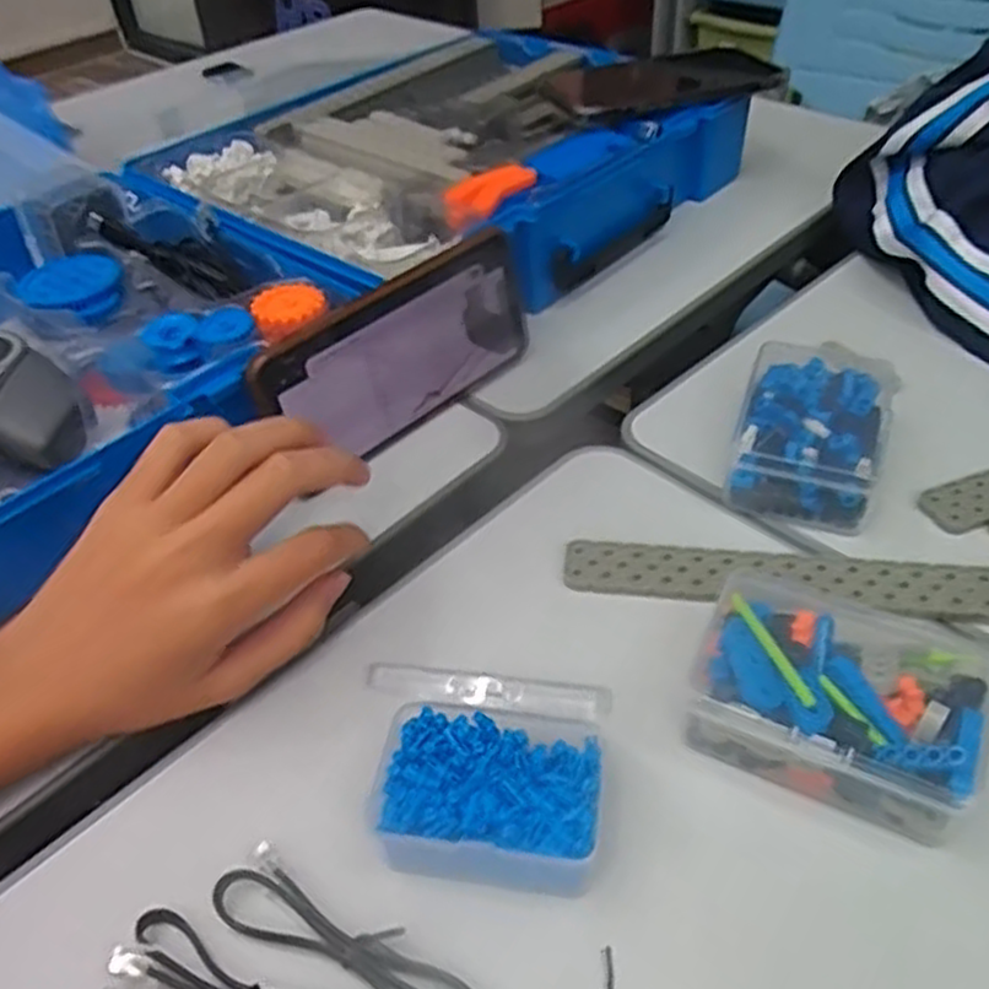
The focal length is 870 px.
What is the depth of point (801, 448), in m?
0.401
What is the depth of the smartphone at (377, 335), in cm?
43.7
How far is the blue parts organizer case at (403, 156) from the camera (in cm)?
60.3
